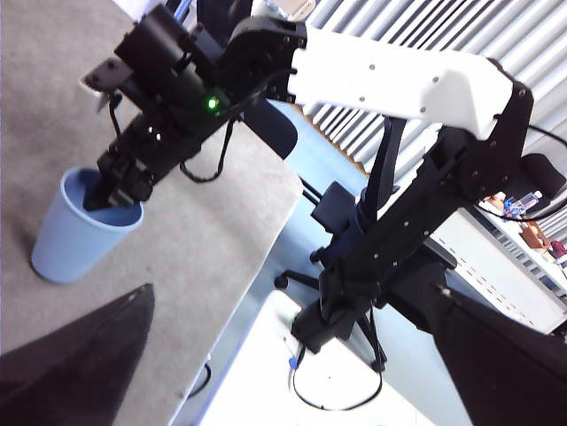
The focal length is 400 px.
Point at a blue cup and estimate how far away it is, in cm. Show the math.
Position in the image: (75, 237)
Endpoints: (50, 208), (107, 252)
Apparent span = sqrt((107 - 50)**2 + (252 - 208)**2) = 72 px
True span ~ 6.7 cm
Depth = focal length * true span / apparent span = 400 * 6.7 / 72 = 37.2 cm
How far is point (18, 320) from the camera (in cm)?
39.2
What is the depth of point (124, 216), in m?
0.411
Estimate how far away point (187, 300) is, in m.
0.536
